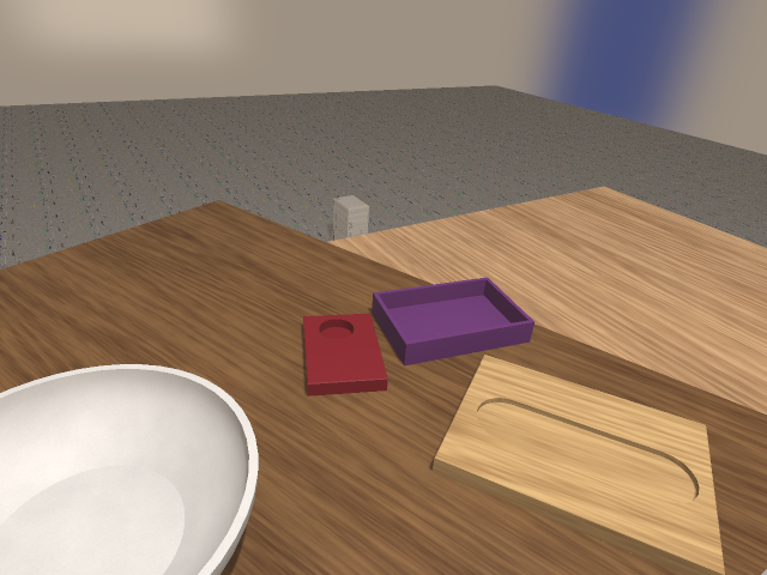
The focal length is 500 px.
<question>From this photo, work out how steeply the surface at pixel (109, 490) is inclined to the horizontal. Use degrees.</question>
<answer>approximately 0°</answer>
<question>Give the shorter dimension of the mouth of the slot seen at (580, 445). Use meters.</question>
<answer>approximately 0.04 metres</answer>
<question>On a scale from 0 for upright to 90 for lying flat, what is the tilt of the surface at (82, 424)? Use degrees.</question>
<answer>approximately 48°</answer>
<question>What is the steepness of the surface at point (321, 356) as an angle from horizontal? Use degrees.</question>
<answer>approximately 0°</answer>
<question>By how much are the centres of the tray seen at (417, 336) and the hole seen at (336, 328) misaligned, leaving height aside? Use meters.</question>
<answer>approximately 0.09 metres</answer>
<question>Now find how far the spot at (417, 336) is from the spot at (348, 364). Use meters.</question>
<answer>approximately 0.07 metres</answer>
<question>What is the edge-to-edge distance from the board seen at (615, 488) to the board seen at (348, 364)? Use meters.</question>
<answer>approximately 0.05 metres</answer>
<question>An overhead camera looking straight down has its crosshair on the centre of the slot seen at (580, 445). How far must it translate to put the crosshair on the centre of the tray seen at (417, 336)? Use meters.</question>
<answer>approximately 0.14 metres</answer>
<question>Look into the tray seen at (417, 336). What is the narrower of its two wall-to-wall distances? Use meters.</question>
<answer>approximately 0.06 metres</answer>
